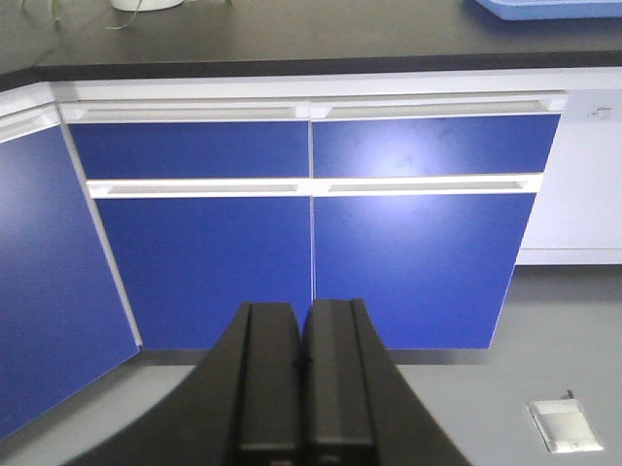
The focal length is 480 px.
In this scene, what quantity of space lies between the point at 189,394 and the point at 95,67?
0.710 metres

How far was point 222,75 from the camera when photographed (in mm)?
692

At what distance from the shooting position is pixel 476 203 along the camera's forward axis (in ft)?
2.765

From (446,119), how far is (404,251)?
275 mm

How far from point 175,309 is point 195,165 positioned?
36.6 centimetres

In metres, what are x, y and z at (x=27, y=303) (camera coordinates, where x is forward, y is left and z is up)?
(0.834, 0.475, -0.154)

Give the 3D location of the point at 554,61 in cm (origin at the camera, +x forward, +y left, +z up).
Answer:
(66.6, -34.6, 21.1)

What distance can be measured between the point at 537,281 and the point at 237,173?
975mm

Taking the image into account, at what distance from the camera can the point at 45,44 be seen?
0.752 metres

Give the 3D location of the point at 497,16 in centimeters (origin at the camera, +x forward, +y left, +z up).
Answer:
(80.9, -32.5, 33.1)

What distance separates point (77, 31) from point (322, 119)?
44.3 centimetres

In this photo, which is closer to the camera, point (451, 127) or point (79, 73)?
point (79, 73)

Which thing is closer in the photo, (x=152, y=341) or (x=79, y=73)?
(x=79, y=73)

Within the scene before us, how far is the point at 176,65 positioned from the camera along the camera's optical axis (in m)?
0.686

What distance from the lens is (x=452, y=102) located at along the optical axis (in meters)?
0.725

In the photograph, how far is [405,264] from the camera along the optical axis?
0.931 meters

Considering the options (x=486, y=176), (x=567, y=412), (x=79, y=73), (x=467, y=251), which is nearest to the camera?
(x=79, y=73)

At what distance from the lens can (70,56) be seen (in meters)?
0.704

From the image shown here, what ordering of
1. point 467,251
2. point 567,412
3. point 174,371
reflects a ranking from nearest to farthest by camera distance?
point 467,251 < point 567,412 < point 174,371

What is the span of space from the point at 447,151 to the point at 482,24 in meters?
0.212

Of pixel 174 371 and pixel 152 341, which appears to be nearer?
pixel 152 341

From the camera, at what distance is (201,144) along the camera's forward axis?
78.2 centimetres

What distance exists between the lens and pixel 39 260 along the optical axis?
0.819 meters
